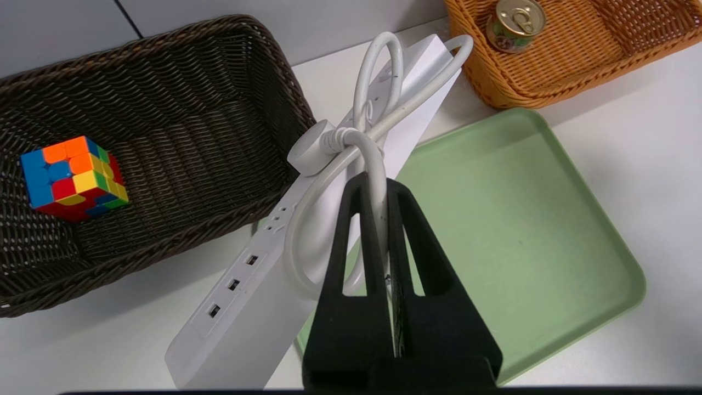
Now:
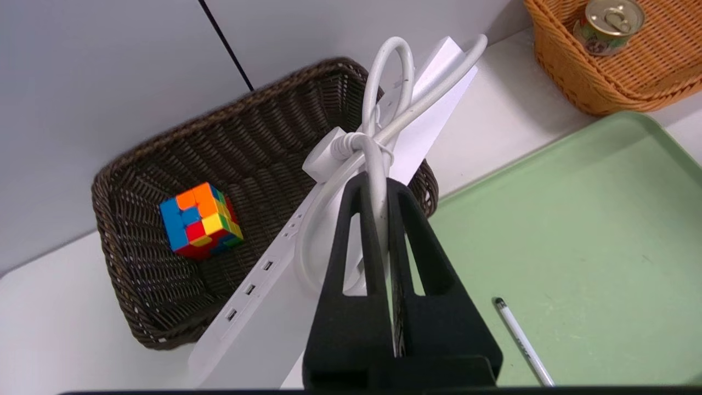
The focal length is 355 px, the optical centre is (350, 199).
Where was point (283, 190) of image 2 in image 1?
[179, 153]
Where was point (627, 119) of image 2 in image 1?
[521, 115]
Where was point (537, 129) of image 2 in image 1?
[445, 116]
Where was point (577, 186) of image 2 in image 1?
[471, 173]
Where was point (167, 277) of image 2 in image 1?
[26, 237]
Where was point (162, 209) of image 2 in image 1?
[23, 160]
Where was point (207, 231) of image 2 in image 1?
[78, 189]
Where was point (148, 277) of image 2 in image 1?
[0, 237]
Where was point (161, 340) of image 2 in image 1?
[4, 306]
